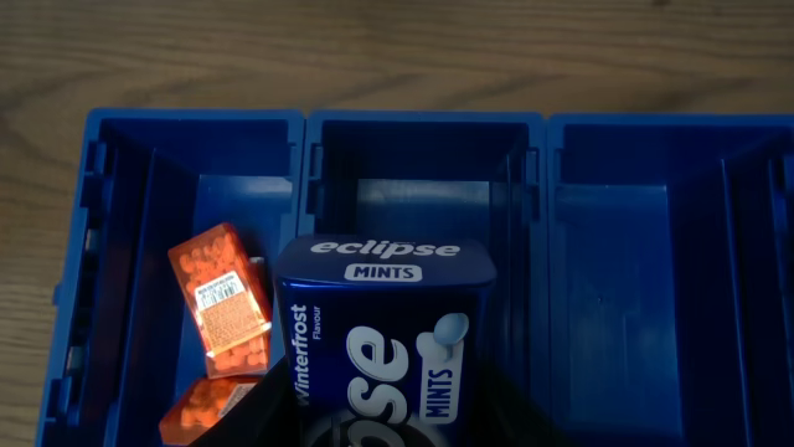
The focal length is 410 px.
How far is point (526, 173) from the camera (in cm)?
16.6
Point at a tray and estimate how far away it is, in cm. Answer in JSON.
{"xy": [422, 122], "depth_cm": 17.1}
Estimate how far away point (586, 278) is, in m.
0.231
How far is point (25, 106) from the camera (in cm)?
27.7
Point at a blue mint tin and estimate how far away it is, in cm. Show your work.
Pixel: (385, 311)
Edge pixels: (288, 340), (478, 340)
Size in the image = 478 − 288 = 190 px
Real size ≈ 3.1 cm
Depth = focal length × real size / size in the image = 410 × 3.1 / 190 = 6.7 cm
